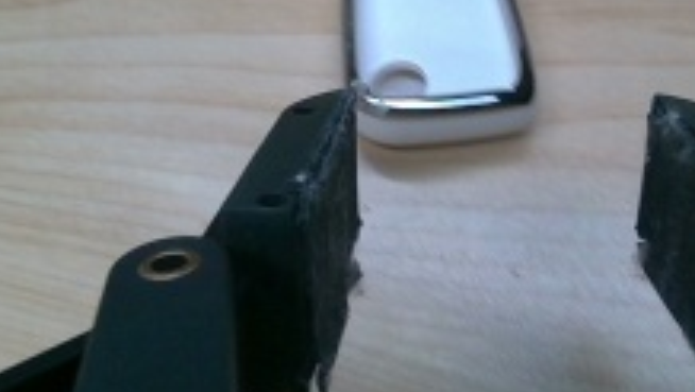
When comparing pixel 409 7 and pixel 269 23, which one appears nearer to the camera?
pixel 409 7

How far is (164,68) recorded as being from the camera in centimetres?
17.6

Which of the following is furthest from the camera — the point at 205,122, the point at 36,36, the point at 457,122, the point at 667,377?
the point at 36,36

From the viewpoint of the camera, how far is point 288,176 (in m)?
0.08

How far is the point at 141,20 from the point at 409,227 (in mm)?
94

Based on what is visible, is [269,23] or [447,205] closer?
[447,205]

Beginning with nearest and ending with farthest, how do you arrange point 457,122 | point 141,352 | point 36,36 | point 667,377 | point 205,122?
point 141,352
point 667,377
point 457,122
point 205,122
point 36,36

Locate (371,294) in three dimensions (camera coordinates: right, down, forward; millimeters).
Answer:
(5, 19, 137)

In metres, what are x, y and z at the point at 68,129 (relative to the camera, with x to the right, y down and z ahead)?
(-0.064, -0.016, 0.171)

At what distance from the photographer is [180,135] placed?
6.48 inches

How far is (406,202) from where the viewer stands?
0.478 ft

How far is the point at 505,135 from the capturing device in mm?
150

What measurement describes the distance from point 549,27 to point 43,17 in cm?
13.3

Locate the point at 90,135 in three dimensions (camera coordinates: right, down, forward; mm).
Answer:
(-58, -15, 169)

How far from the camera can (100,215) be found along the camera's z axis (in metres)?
0.16

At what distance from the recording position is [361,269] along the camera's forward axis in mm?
139

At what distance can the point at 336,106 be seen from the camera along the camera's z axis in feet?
0.32

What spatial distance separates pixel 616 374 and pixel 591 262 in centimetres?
2.1

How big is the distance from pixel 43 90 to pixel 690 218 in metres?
0.15

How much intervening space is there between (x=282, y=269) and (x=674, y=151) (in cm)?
5.4

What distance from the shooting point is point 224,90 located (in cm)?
16.9

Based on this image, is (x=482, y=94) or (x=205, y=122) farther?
(x=205, y=122)

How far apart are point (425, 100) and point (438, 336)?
4.7 centimetres
